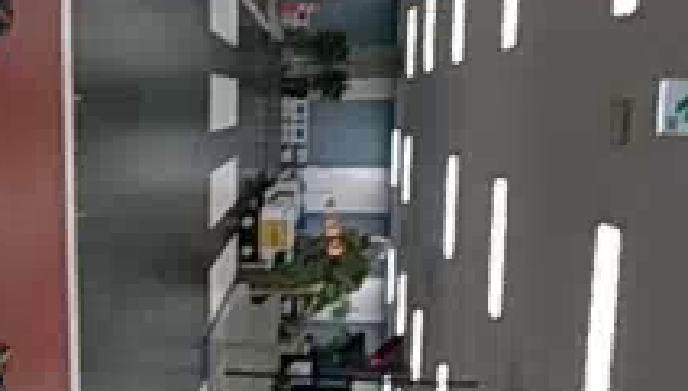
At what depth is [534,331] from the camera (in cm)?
551.5

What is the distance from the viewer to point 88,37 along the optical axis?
3.170 meters

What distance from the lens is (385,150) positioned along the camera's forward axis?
1524.2 cm

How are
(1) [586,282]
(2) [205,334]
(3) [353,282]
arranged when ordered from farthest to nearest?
1. (3) [353,282]
2. (2) [205,334]
3. (1) [586,282]

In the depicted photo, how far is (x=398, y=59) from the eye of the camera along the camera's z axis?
15042 millimetres

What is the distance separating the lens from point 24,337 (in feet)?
8.435

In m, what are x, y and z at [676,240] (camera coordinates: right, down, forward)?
(1.530, 0.209, 3.389)

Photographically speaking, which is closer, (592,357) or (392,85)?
(592,357)

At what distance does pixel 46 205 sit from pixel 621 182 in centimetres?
299.5

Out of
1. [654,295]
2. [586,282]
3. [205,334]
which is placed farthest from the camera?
[205,334]

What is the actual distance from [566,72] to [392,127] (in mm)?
10306

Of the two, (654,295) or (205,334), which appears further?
(205,334)

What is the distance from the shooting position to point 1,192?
2347 millimetres

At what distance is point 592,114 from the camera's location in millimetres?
4433

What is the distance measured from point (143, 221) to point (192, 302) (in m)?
1.784

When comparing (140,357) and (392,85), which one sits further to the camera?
(392,85)

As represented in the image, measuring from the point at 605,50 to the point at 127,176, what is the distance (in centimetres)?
288.0

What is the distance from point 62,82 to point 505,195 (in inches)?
175.31

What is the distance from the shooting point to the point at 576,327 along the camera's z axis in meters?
4.648

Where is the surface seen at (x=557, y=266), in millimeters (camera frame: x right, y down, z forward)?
(1472, 496, 5048)

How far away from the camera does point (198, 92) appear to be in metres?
5.893

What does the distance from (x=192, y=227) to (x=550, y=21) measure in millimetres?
3236

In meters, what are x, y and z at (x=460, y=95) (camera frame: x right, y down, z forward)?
(1.388, -1.219, 8.667)
